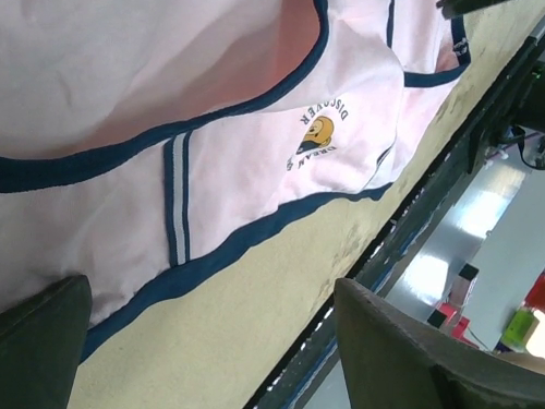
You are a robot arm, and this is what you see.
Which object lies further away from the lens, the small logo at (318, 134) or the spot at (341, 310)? The small logo at (318, 134).
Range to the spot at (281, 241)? About 10.0 inches.
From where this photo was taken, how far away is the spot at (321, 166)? About 9.0 inches.
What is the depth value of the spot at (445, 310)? About 37.5 inches.
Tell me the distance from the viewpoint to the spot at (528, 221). About 104.4 inches.
